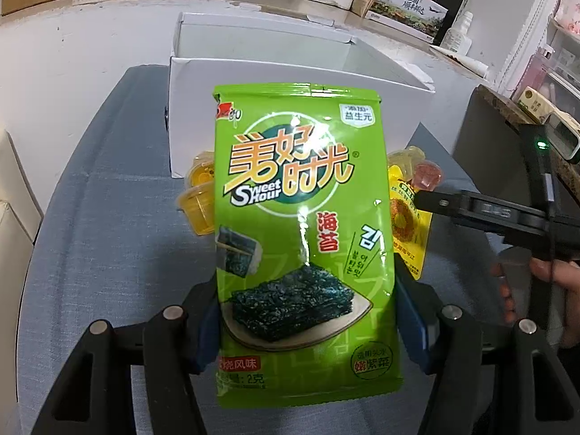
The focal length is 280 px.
Question: Suppose the yellow packet at 408,222 and the green seaweed packet at 302,208 were aligned directly in front of the lens, one behind the other. Which would be hidden, the green seaweed packet at 302,208 or the yellow packet at 408,222?
Options: the green seaweed packet | the yellow packet
Answer: the yellow packet

Question: Rotate the picture so its right edge becomes the top. Is the green seaweed packet at 302,208 now below or above the yellow packet at 408,222?
Options: below | above
Answer: below

Question: If the green seaweed packet at 302,208 is tapped gently on its right side as the camera sees it, so it shifts a bit, are the yellow packet at 408,222 and the green seaweed packet at 302,208 further apart or closer together afterwards?
Options: closer together | further apart
Answer: further apart

Question: Is it correct to say that the yellow packet at 408,222 sits nearer to the camera than the green seaweed packet at 302,208?
Options: no | yes
Answer: no

